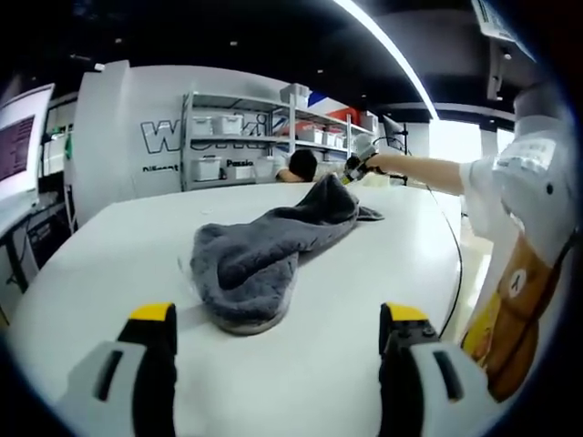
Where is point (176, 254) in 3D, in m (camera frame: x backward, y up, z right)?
(-0.296, -0.064, -0.199)

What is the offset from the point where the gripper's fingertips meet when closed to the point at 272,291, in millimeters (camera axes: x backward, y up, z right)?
(-66, -26, -14)

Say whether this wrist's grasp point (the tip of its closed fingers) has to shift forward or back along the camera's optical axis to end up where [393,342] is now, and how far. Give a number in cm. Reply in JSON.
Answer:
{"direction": "back", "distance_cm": 6.2}

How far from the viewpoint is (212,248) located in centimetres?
21.7

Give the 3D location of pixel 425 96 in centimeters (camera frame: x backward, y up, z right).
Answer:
(-284.0, 276.5, 312.7)

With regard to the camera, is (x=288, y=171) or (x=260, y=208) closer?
(x=260, y=208)

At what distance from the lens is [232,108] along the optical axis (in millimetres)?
2454

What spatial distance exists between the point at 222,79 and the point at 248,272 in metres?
3.191

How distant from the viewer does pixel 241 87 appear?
2507 mm

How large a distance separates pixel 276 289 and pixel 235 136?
229.6cm

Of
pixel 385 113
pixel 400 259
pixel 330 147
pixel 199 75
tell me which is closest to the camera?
pixel 400 259

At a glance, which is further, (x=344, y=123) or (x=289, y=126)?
(x=344, y=123)

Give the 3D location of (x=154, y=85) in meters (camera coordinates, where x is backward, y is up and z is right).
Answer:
(-1.661, 1.839, -1.842)

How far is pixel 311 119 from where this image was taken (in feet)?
10.870

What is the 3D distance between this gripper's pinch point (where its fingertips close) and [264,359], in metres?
0.066

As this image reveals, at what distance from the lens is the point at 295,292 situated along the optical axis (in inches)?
8.56

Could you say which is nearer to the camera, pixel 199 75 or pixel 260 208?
pixel 260 208

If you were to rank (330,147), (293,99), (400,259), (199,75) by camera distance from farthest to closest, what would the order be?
(330,147), (293,99), (199,75), (400,259)

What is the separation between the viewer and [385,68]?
2584mm

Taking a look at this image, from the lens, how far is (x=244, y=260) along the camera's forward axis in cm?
22.0

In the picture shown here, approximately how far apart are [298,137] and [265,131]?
2.101ft

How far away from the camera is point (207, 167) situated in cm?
213.7

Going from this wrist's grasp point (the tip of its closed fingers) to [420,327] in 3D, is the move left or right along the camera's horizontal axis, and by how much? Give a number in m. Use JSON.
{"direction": "right", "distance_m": 0.069}

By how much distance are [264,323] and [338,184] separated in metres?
0.355

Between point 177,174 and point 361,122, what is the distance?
15.713 ft

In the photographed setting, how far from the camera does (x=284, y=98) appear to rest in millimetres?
2769

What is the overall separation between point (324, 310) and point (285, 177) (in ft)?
4.441
